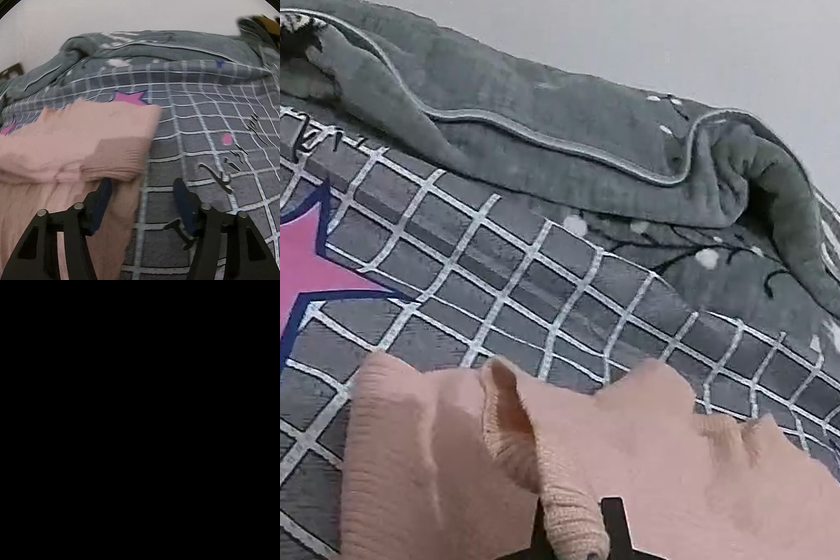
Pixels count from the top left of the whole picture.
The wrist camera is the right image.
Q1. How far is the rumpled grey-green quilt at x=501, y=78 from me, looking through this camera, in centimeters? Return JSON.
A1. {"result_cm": 44.4}

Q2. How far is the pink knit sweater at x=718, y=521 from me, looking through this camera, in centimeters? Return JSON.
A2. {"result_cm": 23.1}

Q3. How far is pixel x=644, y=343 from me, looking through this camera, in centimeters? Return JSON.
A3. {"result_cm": 37.3}

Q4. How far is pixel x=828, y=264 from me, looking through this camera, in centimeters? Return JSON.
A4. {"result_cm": 44.4}

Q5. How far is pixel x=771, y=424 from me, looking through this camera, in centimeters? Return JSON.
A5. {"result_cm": 33.6}

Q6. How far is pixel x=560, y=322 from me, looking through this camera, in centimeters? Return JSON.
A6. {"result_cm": 36.2}

